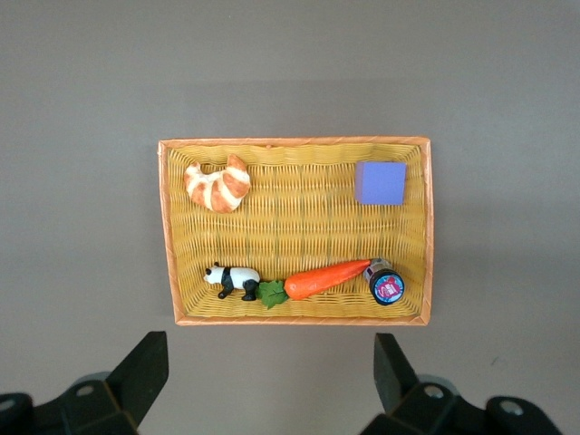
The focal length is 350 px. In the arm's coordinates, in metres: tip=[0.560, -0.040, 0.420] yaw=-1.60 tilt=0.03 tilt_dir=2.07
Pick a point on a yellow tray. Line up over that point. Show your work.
Yellow tray: at (299, 221)
Where the gripper would land: (293, 233)
Gap right in the picture ≈ 0.010 m
Gap up in the picture ≈ 0.019 m
Picture right, in the arm's axes = (cos(yaw), sin(yaw)) = (cos(-1.60), sin(-1.60)) = (-0.029, -1.000)
Picture up, in the arm's axes = (-sin(yaw), cos(yaw)) = (1.000, -0.029)
Move = gap right · picture right + gap up · picture up = 0.010 · (-0.029, -1.000) + 0.019 · (1.000, -0.029) = (0.019, -0.011) m
Target = tip + move = (0.560, -0.040) + (0.019, -0.011) = (0.579, -0.051) m
Length of the move = √(0.019² + (-0.011)²) = 0.022 m
Lined up already (within 0.02 m)? 0.022 ≥ 0.02, so no
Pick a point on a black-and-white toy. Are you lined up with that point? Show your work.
Black-and-white toy: at (242, 278)
Where the gripper would land: (293, 233)
Gap right in the picture ≈ -0.082 m
Gap up in the picture ≈ -0.067 m
Picture right, in the arm's axes = (cos(yaw), sin(yaw)) = (cos(-1.60), sin(-1.60)) = (-0.029, -1.000)
Picture up, in the arm's axes = (-sin(yaw), cos(yaw)) = (1.000, -0.029)
Move = gap right · picture right + gap up · picture up = -0.082 · (-0.029, -1.000) + (-0.067) · (1.000, -0.029) = (-0.065, 0.084) m
Target = tip + move = (0.560, -0.040) + (-0.065, 0.084) = (0.495, 0.044) m
Length of the move = √((-0.065)² + 0.084²) = 0.106 m
Lined up (within 0.02 m)? 0.106 ≥ 0.02, so no
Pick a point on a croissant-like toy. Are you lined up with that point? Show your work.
Croissant-like toy: at (220, 190)
Where the gripper would land: (293, 233)
Gap right in the picture ≈ -0.106 m
Gap up in the picture ≈ 0.073 m
Picture right, in the arm's axes = (cos(yaw), sin(yaw)) = (cos(-1.60), sin(-1.60)) = (-0.029, -1.000)
Picture up, in the arm's axes = (-sin(yaw), cos(yaw)) = (1.000, -0.029)
Move = gap right · picture right + gap up · picture up = -0.106 · (-0.029, -1.000) + 0.073 · (1.000, -0.029) = (0.076, 0.104) m
Target = tip + move = (0.560, -0.040) + (0.076, 0.104) = (0.636, 0.064) m
Length of the move = √(0.076² + 0.104²) = 0.129 m
Lined up (within 0.02 m)? 0.129 ≥ 0.02, so no
